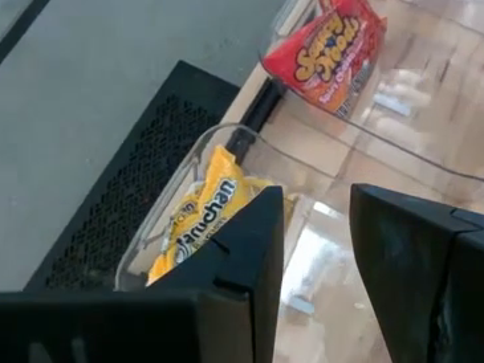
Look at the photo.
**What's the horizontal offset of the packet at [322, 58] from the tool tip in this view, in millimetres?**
right: 35 millimetres

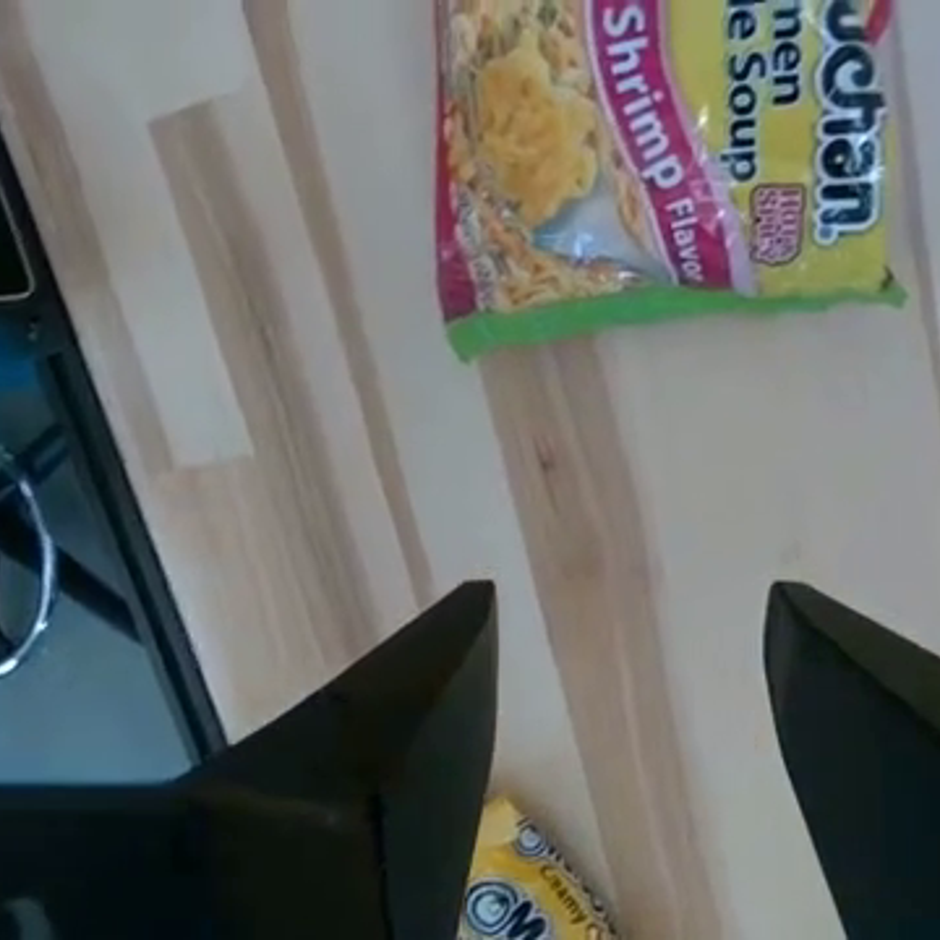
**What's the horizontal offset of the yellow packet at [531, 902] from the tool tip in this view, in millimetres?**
left: 20 millimetres

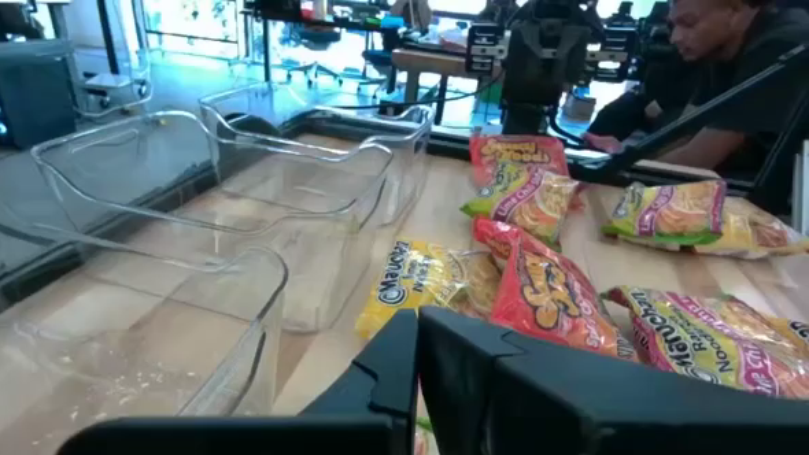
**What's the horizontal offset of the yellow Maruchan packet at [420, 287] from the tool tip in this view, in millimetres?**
right: 25 millimetres

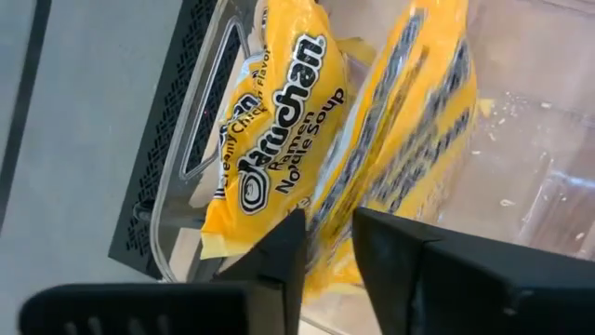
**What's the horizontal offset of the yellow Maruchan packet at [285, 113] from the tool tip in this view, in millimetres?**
left: 17 millimetres

